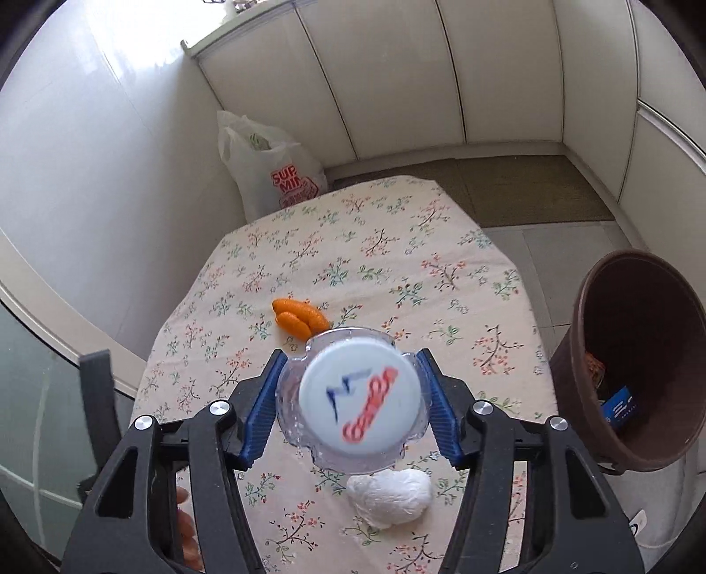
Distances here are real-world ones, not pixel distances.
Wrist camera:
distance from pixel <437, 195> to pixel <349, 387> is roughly 406 mm
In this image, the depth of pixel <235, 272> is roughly 460 mm.
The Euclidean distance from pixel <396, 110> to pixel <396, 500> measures 964 mm.
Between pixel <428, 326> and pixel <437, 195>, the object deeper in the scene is pixel <437, 195>.
